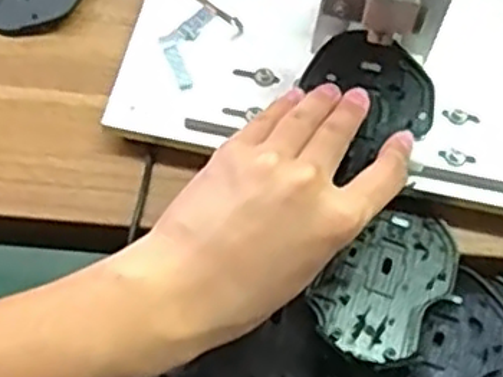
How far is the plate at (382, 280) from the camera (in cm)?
46.9
